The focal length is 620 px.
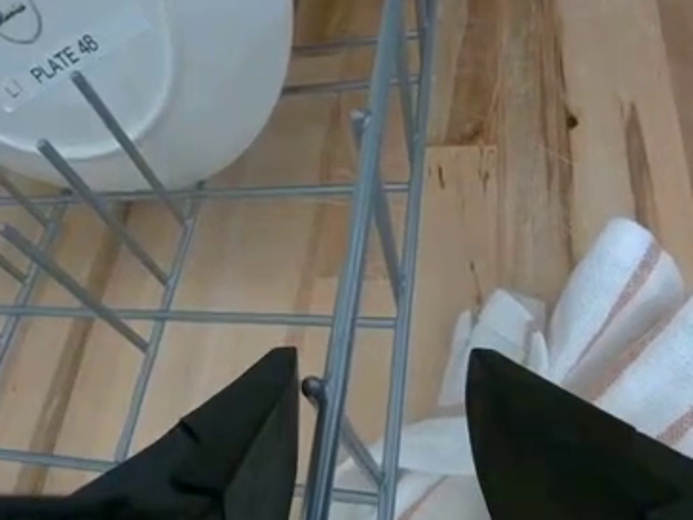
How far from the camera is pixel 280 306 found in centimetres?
30.5

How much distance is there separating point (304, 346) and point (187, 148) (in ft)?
0.346

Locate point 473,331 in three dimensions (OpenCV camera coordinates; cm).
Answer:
(5.2, 2.9, 25.7)

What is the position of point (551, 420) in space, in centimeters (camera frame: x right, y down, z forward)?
(2.5, 2.0, 7.7)

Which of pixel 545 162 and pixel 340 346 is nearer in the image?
pixel 340 346

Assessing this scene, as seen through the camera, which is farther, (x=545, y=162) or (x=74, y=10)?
(x=545, y=162)

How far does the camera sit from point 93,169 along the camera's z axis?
27.1 cm

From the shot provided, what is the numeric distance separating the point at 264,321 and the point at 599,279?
14.6 cm

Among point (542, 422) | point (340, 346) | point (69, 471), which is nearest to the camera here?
point (542, 422)

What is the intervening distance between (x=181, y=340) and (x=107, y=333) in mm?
44

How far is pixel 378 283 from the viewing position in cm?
30.0

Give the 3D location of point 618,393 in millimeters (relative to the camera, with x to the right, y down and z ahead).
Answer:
(92, 46, 215)

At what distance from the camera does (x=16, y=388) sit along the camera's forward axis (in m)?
0.309

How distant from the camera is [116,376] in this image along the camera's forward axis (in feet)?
0.988

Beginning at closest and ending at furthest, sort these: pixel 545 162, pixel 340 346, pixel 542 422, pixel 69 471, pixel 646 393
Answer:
pixel 542 422
pixel 340 346
pixel 646 393
pixel 69 471
pixel 545 162

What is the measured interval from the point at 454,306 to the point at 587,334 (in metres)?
0.079

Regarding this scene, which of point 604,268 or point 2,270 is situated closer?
point 604,268

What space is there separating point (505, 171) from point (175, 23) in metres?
0.182

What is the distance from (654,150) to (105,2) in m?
0.258

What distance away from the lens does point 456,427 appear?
22.3cm

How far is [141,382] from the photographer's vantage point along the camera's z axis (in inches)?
11.33

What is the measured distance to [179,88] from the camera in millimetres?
233

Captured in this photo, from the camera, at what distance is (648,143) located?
314mm
